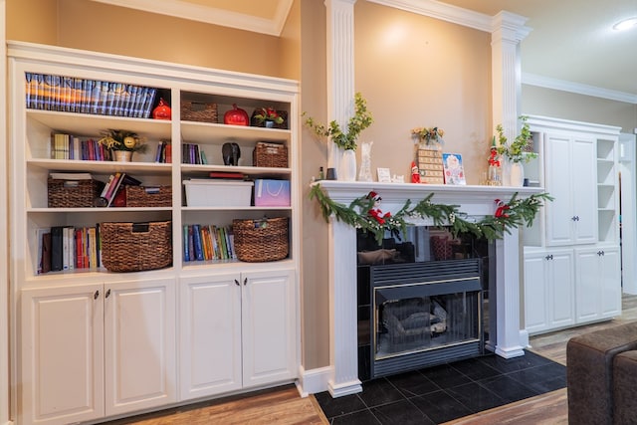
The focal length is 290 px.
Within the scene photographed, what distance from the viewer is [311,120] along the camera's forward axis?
6.55 feet

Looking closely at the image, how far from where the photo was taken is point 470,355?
2426 mm

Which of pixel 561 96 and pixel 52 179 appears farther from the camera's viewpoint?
pixel 561 96

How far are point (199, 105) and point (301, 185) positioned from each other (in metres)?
0.89

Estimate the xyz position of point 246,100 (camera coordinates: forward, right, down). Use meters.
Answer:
(2.21, -0.55, -0.85)

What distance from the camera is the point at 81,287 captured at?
167cm

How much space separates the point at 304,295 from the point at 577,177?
321 cm

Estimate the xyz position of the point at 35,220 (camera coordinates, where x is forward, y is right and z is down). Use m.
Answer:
(1.72, -1.67, 0.05)

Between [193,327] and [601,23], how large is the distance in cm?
407

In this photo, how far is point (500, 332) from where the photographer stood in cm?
249

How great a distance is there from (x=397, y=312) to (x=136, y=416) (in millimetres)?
1881

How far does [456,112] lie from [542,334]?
2.43 meters

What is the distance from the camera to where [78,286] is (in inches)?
65.9

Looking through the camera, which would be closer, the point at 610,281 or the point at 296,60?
the point at 296,60

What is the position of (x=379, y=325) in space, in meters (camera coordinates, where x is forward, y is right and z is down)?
(2.19, 0.46, 0.85)

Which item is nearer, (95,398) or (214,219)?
(95,398)

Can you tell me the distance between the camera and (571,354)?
1202 mm

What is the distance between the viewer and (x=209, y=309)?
1.90 m

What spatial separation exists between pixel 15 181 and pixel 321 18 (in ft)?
6.96

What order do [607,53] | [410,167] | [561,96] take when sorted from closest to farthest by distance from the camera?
[410,167]
[607,53]
[561,96]

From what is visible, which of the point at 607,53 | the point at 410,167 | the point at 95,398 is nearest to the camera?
the point at 95,398

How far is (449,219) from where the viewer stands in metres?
2.22

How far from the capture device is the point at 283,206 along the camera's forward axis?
2.11 meters
